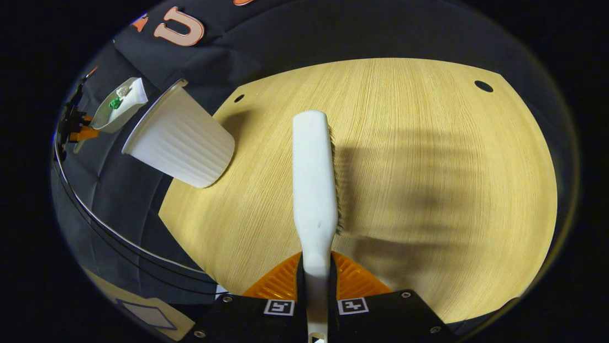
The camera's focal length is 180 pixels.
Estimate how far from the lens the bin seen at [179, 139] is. 22.0cm.
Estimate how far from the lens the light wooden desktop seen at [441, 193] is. 14.2cm.
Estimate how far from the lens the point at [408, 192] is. 16.1cm.
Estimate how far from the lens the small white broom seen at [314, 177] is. 11.3cm.
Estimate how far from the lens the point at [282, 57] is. 38.1cm.
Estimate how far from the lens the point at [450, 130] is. 16.4cm.
